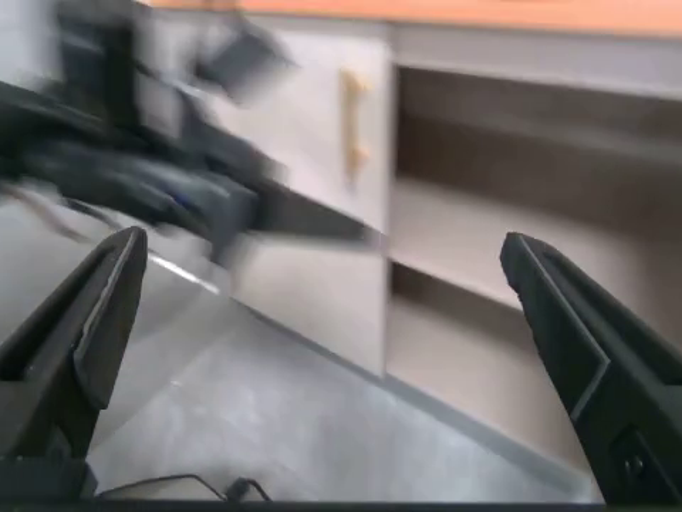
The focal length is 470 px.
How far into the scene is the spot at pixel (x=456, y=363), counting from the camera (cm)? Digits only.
88.1
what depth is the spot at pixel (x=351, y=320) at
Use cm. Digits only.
89.3
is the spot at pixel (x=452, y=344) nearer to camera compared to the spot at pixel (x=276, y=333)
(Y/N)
Y
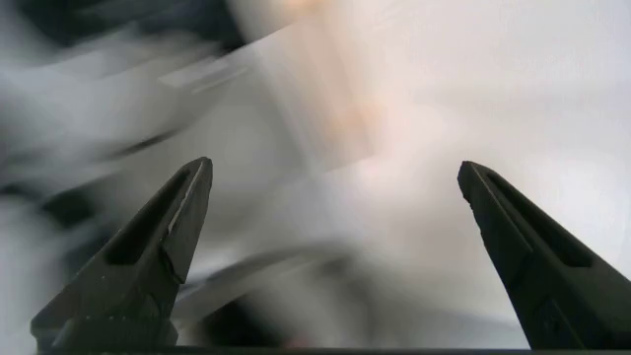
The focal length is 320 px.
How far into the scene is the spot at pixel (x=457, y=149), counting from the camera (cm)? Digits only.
49.7
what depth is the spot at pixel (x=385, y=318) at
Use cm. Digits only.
70.5
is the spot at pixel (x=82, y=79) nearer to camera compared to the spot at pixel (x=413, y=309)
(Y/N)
Y
